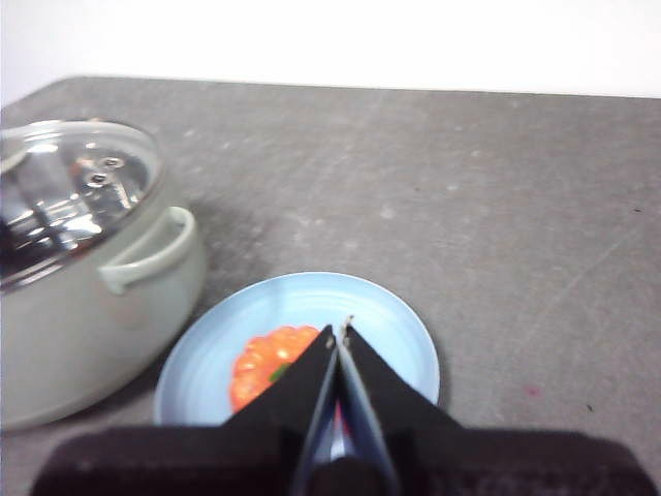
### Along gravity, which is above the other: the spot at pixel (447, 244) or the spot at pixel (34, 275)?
the spot at pixel (34, 275)

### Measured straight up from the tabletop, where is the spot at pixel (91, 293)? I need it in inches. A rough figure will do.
4 inches

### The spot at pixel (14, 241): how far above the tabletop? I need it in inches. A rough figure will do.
2 inches

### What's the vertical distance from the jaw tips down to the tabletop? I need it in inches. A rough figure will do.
8 inches

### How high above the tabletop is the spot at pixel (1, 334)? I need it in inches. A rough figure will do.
4 inches

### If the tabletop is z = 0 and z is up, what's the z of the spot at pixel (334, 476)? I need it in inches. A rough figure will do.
9 inches

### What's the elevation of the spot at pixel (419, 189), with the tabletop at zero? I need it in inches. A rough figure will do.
0 inches

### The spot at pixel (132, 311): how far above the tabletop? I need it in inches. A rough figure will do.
3 inches

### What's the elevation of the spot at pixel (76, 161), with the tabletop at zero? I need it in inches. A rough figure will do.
4 inches

